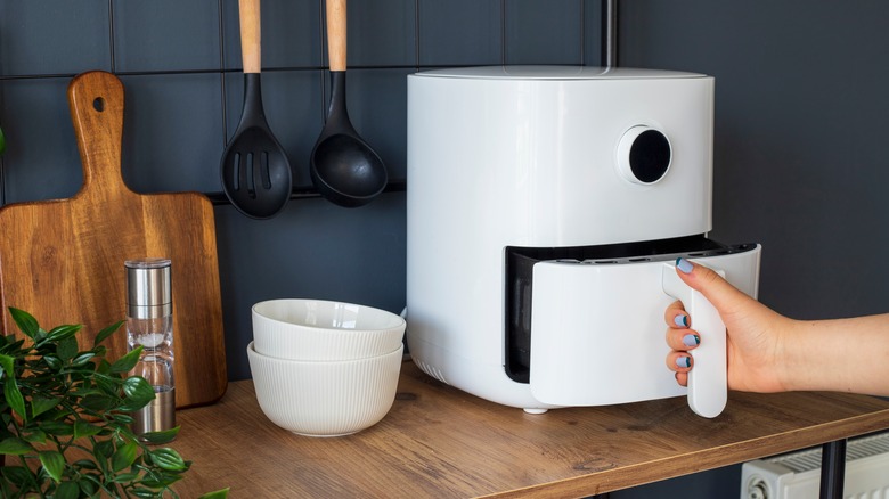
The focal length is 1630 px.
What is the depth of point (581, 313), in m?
1.464
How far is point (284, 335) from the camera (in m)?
1.481
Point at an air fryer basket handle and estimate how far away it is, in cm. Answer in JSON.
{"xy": [708, 350], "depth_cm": 146.1}
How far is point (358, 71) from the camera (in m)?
1.734
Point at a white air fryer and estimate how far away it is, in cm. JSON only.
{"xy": [561, 234], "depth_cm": 149.7}
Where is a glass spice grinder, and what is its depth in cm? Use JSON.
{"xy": [152, 338], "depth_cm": 149.0}
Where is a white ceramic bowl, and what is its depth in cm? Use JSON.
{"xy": [325, 392], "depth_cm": 147.9}
